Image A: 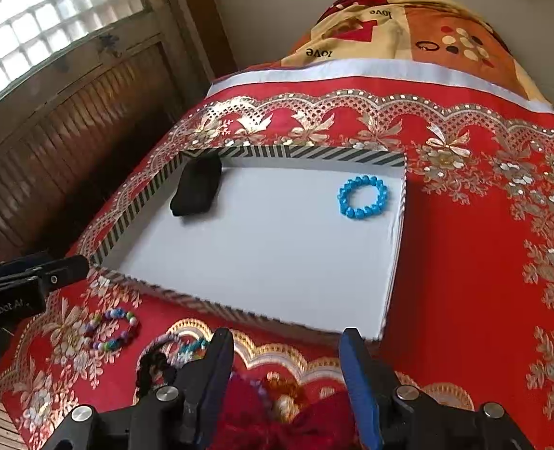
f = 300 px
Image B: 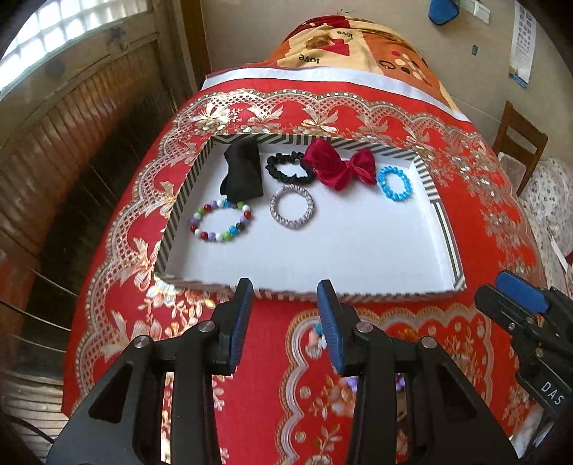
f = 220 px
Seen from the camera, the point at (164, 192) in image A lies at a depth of 415 mm.
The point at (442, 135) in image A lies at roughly 382 mm from the camera.
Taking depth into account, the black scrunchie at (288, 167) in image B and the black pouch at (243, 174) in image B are 78 mm apart.
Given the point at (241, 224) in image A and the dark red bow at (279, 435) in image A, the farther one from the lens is the point at (241, 224) in image A.
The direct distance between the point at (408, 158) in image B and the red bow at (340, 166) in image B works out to 129 mm.
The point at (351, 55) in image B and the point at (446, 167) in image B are 357 mm apart.
